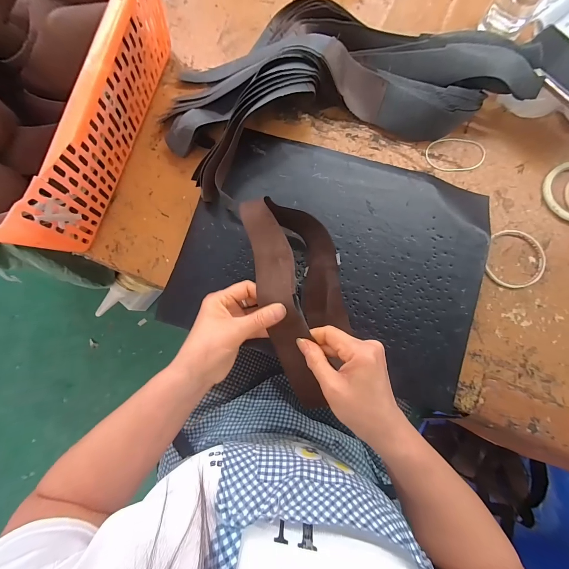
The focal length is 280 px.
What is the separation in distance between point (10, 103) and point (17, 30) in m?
0.083

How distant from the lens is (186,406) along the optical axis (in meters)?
0.302

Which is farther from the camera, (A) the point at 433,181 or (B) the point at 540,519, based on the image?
(B) the point at 540,519

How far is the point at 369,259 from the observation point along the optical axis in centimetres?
39.1

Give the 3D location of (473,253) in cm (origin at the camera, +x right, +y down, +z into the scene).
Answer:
(25.9, -4.2, 38.2)

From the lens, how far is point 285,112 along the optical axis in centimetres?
44.8

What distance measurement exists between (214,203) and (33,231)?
21.1 centimetres

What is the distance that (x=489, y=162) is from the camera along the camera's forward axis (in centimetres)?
43.1

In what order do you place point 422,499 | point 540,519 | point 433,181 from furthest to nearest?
1. point 540,519
2. point 433,181
3. point 422,499

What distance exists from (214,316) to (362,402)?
0.169m

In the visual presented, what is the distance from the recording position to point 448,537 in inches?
11.04

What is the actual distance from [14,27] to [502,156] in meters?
0.651

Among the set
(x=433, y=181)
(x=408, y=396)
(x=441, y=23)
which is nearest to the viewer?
(x=408, y=396)

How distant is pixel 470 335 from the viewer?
1.288 ft

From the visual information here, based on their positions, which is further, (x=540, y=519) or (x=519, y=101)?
(x=540, y=519)

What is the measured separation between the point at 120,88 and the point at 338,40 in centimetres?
30.8

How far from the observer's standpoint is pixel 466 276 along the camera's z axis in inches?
14.99

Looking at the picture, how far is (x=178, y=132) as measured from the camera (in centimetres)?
40.8

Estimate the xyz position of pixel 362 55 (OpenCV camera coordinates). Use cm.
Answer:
(11.7, -34.3, 41.9)

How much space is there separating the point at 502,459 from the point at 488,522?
34.63 inches

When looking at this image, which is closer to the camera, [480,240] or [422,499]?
[422,499]

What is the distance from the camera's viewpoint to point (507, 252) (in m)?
0.406

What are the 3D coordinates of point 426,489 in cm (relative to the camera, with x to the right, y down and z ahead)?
(13.9, 20.0, 27.3)
